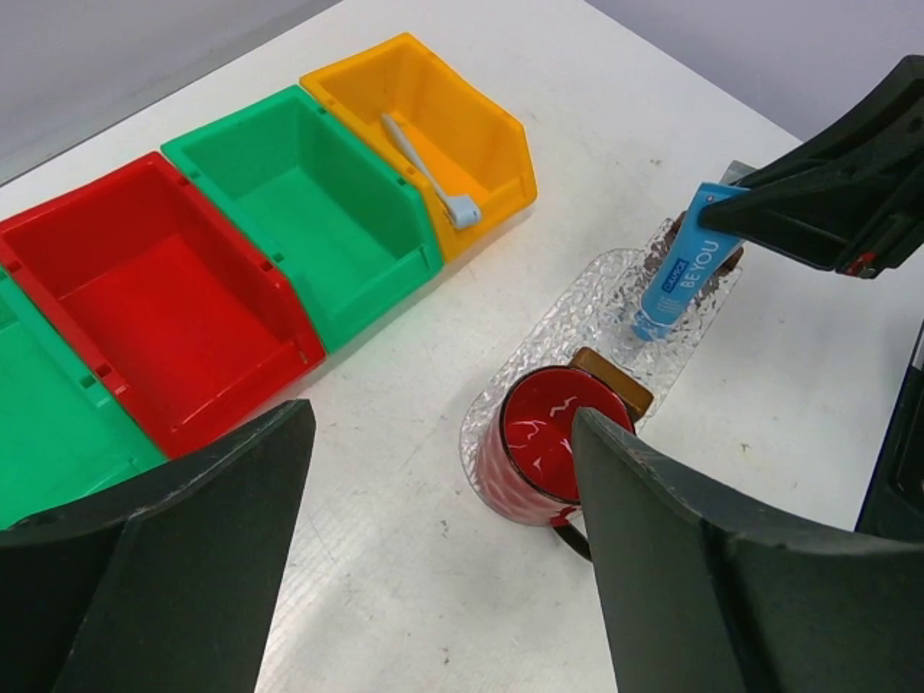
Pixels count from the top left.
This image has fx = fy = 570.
The blue tube, left or right of the fingertips, and how much? No need to be exact. right by 16 centimetres
How far is it from the fingertips to the white toothbrush? No need to be exact. 31 centimetres
What's the approach-axis offset to the blue tube from the fingertips? No need to be exact. 20 centimetres
